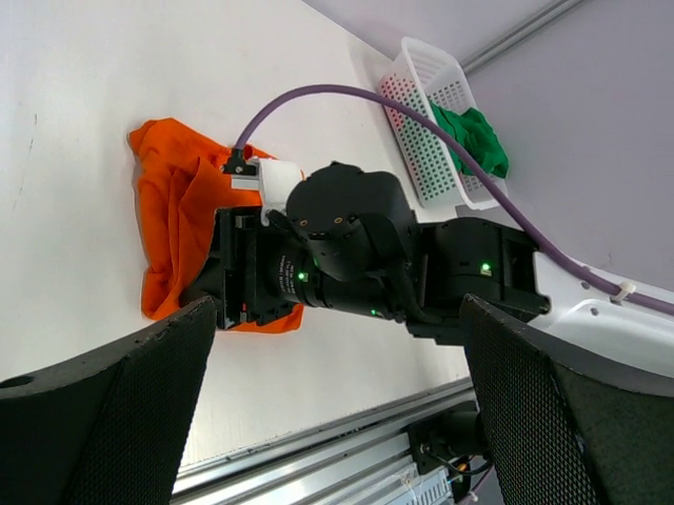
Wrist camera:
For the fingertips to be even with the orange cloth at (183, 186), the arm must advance 24.2 centimeters.
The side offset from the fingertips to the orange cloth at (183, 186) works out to 15.9 centimeters to the left.
